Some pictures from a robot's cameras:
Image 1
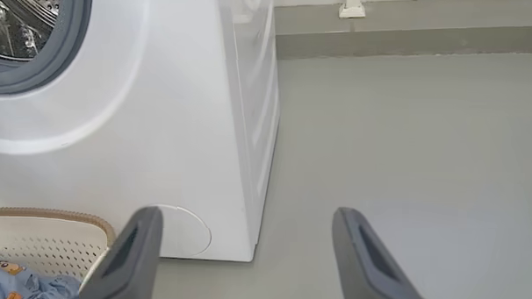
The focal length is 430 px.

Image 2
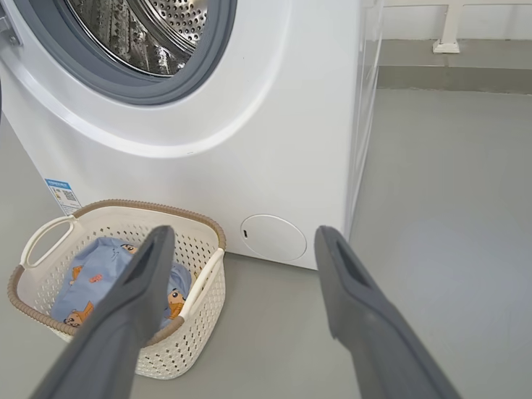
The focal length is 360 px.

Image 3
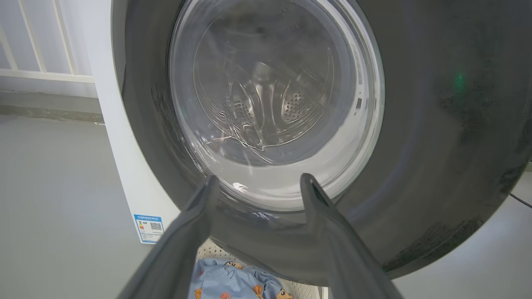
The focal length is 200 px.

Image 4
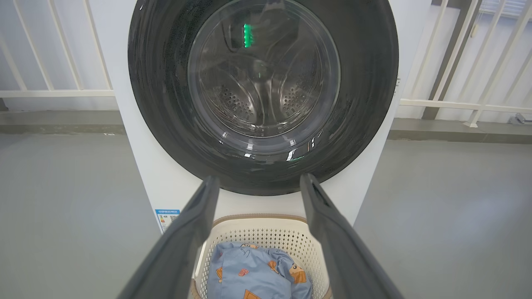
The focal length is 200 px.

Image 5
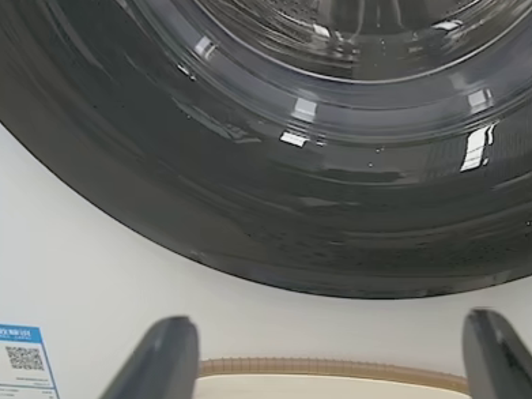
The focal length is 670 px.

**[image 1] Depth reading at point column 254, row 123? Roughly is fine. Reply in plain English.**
The distance between the camera and point column 254, row 123 comes out to 595 mm.

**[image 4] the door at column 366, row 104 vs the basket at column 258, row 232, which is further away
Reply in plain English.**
Between the door at column 366, row 104 and the basket at column 258, row 232, the one lying at greater depth is the basket.

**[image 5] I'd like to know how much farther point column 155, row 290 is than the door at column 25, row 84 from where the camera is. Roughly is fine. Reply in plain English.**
Measured from the camera, point column 155, row 290 sits behind the door at column 25, row 84 by 120 mm.

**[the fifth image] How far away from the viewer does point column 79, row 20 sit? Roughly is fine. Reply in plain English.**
The distance between the lens and point column 79, row 20 is 362 mm.

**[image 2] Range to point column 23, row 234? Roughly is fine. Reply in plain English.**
By my estimate, point column 23, row 234 is 740 mm from the camera.

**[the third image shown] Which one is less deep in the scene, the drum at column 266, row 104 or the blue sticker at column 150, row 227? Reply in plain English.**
Between the drum at column 266, row 104 and the blue sticker at column 150, row 227, the lens is nearest to the drum.

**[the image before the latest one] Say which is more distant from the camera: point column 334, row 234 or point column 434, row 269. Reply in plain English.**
Comparing point column 334, row 234 with point column 434, row 269, the object at greater depth is point column 434, row 269.

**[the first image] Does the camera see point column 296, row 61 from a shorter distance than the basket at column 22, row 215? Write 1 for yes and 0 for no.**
0

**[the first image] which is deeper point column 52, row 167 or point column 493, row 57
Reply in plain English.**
Looking at point column 52, row 167 and point column 493, row 57, the one further back is point column 493, row 57.

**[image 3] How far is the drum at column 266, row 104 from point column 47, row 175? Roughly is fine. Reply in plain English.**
Point column 47, row 175 lies at a distance from the drum at column 266, row 104 of about 905 mm.

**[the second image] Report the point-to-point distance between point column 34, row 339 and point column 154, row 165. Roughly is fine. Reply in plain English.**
Between point column 34, row 339 and point column 154, row 165, the distance is 338 mm.

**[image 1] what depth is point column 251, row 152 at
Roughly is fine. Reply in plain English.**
The estimated depth of point column 251, row 152 from the camera is 568 mm.

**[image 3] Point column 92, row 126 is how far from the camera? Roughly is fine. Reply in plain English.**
The camera sees point column 92, row 126 at a depth of 1093 mm.

